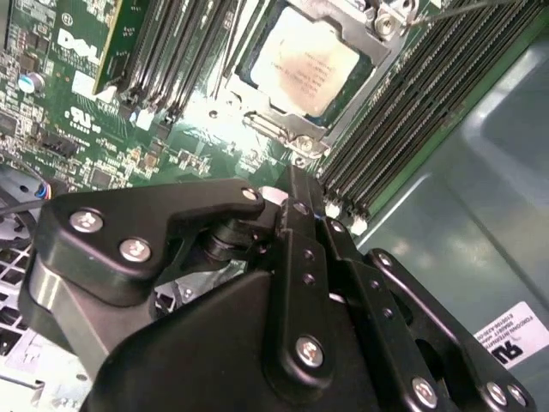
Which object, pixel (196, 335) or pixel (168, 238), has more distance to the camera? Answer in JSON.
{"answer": "pixel (168, 238)"}

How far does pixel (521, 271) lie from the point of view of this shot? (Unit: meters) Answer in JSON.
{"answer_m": 0.124}

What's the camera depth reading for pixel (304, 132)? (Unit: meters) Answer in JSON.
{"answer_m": 0.188}

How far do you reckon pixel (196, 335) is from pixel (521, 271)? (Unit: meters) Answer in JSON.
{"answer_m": 0.121}

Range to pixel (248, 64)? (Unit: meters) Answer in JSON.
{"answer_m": 0.171}

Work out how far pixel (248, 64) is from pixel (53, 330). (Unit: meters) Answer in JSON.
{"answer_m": 0.141}

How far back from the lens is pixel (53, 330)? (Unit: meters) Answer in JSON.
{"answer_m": 0.079}

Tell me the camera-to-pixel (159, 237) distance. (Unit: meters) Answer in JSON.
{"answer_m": 0.079}

